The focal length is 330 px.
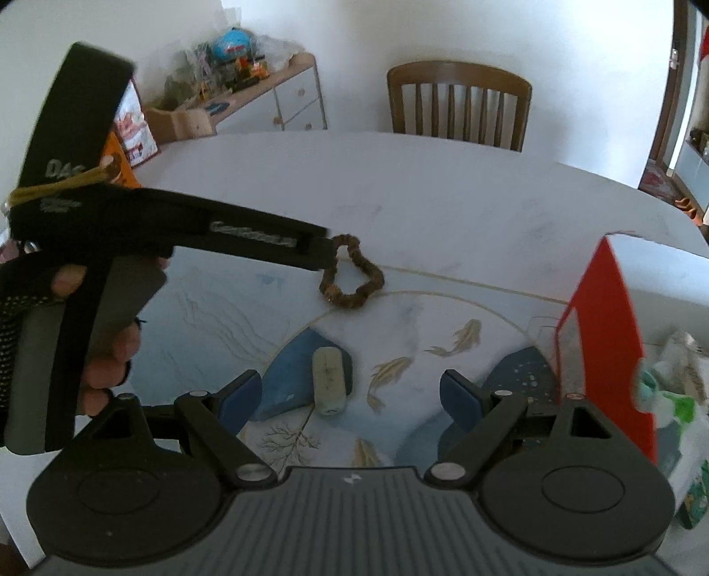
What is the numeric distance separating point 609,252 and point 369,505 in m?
0.21

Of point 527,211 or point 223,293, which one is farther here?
point 527,211

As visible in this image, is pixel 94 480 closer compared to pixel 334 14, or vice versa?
pixel 94 480

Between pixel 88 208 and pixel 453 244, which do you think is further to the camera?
pixel 453 244

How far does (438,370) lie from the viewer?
0.25m

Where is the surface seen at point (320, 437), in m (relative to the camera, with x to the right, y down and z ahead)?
(-0.022, 0.102, 0.224)

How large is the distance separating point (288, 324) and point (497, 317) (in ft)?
0.61

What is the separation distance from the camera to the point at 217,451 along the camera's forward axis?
61 millimetres

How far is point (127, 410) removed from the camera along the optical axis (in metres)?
0.07

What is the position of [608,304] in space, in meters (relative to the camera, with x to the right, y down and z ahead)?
(0.164, 0.006, 0.165)

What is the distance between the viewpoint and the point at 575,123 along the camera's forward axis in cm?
84.9

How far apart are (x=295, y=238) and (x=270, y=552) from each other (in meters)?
0.12

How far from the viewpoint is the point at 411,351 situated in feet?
0.85

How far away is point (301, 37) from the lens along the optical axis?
3.047 ft

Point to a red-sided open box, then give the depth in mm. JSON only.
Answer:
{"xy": [607, 345], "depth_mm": 159}

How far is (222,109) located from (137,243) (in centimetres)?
77.9

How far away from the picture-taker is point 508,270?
30.2 centimetres

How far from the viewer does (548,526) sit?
0.04m
